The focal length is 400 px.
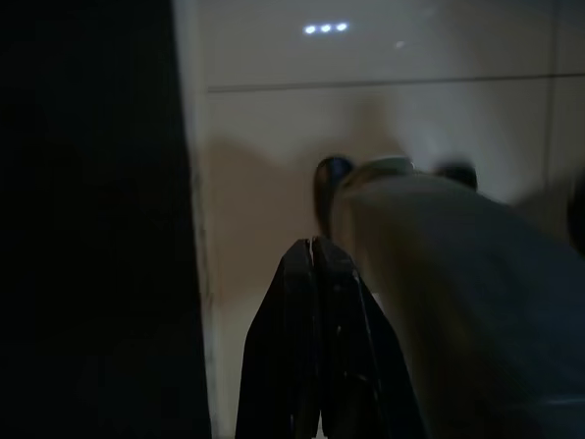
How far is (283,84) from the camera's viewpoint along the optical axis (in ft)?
1.749

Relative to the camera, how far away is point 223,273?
590 millimetres

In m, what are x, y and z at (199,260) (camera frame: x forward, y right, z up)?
(0.533, -0.124, -0.055)

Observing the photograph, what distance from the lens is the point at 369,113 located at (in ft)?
1.803

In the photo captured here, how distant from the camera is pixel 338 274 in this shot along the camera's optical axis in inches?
3.36

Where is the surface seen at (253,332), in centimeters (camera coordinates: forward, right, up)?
(8.2, -0.8, -2.3)

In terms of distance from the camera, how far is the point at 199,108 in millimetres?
528

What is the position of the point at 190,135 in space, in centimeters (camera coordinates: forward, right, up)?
(49.0, -12.5, 10.4)

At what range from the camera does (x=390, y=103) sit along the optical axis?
0.550 meters

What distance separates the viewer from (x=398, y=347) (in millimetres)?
73

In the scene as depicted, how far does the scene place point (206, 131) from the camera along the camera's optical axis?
0.536 metres

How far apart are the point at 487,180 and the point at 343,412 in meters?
0.597

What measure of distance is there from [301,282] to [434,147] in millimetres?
537

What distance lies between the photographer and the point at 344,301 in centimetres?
7.9
